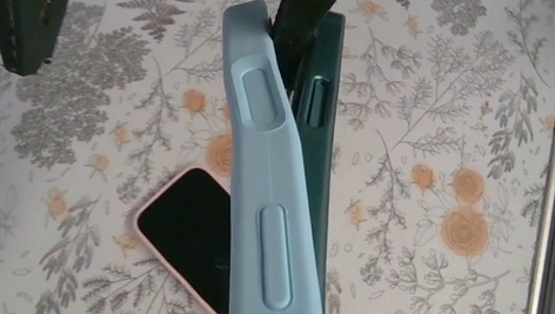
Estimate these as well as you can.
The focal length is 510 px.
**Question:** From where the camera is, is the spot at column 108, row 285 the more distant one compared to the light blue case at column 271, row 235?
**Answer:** yes

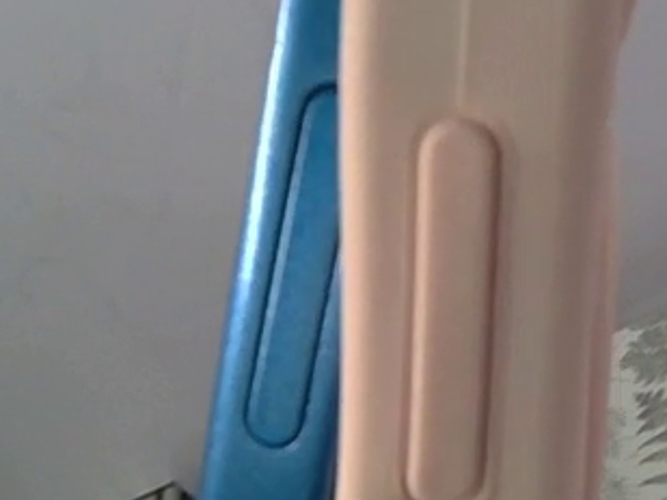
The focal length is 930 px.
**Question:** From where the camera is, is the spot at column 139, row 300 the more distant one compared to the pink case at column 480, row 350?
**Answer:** yes

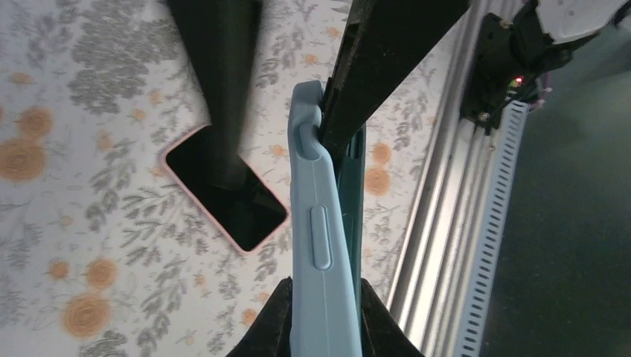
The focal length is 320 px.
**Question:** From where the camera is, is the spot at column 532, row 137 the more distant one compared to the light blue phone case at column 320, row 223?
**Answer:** yes

